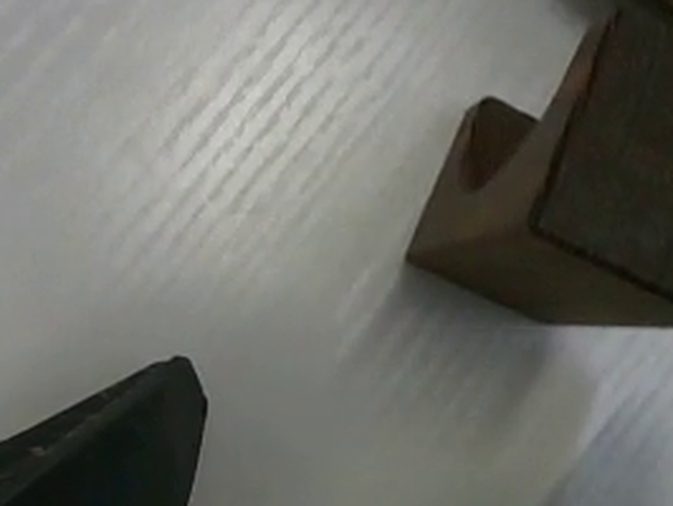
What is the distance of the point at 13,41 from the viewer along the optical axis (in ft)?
0.524

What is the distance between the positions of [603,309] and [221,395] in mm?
62

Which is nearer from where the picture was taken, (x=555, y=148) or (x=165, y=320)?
(x=555, y=148)

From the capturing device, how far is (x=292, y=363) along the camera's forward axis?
0.533 feet

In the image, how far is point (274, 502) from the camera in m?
0.161

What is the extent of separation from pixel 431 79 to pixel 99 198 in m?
0.057

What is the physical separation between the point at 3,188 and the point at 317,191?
1.84 inches

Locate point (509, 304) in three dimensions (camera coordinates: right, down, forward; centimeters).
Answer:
(2.9, 0.9, 16.3)

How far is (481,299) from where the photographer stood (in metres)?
0.168

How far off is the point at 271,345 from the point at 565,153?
6.8 cm

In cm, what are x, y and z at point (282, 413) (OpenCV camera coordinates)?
(-0.8, 2.6, 16.2)

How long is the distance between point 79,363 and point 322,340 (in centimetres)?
3.7

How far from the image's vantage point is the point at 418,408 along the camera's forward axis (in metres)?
0.165

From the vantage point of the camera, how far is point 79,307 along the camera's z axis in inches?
6.23

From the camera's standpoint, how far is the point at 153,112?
0.532 ft

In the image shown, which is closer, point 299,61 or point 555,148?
point 555,148

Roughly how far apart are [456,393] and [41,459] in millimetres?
74

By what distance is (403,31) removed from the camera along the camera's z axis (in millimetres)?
170

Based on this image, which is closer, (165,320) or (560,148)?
(560,148)

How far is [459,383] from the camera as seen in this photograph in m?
0.167

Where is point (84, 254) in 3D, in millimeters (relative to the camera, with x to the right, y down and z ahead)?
(-37, 0, 159)
